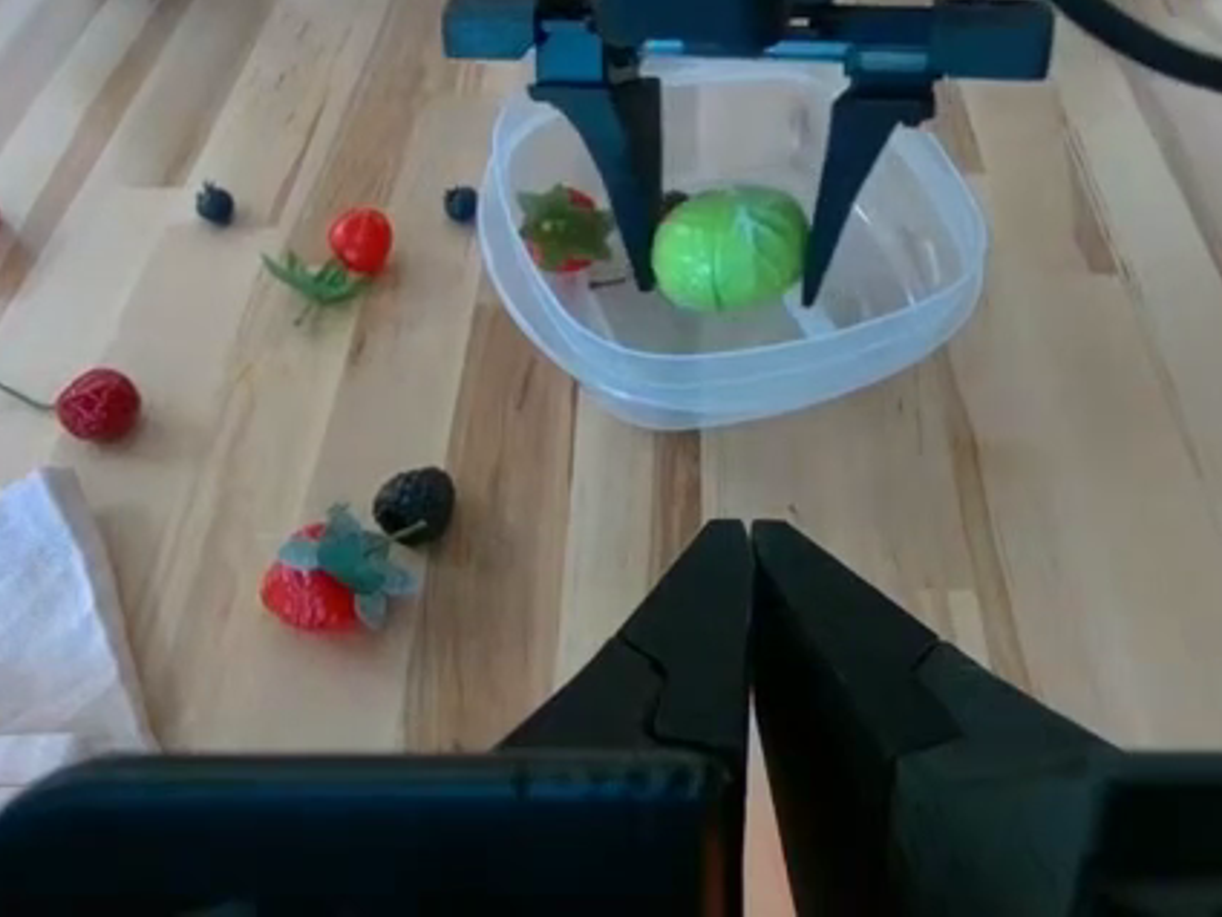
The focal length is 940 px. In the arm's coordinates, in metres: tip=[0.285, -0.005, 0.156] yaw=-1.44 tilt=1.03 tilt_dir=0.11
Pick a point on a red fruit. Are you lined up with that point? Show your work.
Red fruit: at (361, 235)
Spot straight below the gripper: (700, 895)
Gap right in the image: about -0.131 m
Gap up in the image: about 0.227 m
Image right, in the arm's axes = (cos(yaw), sin(yaw)) = (cos(-1.44), sin(-1.44)) = (0.130, -0.991)
Image up, in the arm's axes = (-sin(yaw), cos(yaw)) = (0.991, 0.130)
Move = gap right * image right + gap up * image up = -0.131 * (0.130, -0.991) + 0.227 * (0.991, 0.130) = (0.208, 0.159) m
Goal = tip + move = (0.285, -0.005) + (0.208, 0.159) = (0.493, 0.154) m
Length of the move = sqrt(0.208^2 + 0.159^2) = 0.262 m
Lined up (within 0.02 m)? 0.262 >= 0.02, so no
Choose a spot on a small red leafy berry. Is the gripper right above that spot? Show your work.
Small red leafy berry: at (99, 402)
Spot straight below the gripper: (700, 895)
Gap right in the image: about -0.203 m
Gap up in the image: about 0.144 m
Image right, in the arm's axes = (cos(yaw), sin(yaw)) = (cos(-1.44), sin(-1.44)) = (0.130, -0.991)
Image up, in the arm's axes = (-sin(yaw), cos(yaw)) = (0.991, 0.130)
Move = gap right * image right + gap up * image up = -0.203 * (0.130, -0.991) + 0.144 * (0.991, 0.130) = (0.116, 0.220) m
Goal = tip + move = (0.285, -0.005) + (0.116, 0.220) = (0.401, 0.215) m
Length of the move = sqrt(0.116^2 + 0.220^2) = 0.249 m
Lined up (within 0.02 m)? 0.249 >= 0.02, so no
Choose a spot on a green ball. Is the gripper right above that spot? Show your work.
Green ball: at (733, 235)
Spot straight below the gripper: (700, 895)
Gap right in the image: about 0.008 m
Gap up in the image: about 0.168 m
Image right, in the arm's axes = (cos(yaw), sin(yaw)) = (cos(-1.44), sin(-1.44)) = (0.130, -0.991)
Image up, in the arm's axes = (-sin(yaw), cos(yaw)) = (0.991, 0.130)
Move = gap right * image right + gap up * image up = 0.008 * (0.130, -0.991) + 0.168 * (0.991, 0.130) = (0.168, 0.014) m
Goal = tip + move = (0.285, -0.005) + (0.168, 0.014) = (0.453, 0.009) m
Length of the move = sqrt(0.168^2 + 0.014^2) = 0.169 m
Lined up (within 0.02 m)? 0.169 >= 0.02, so no
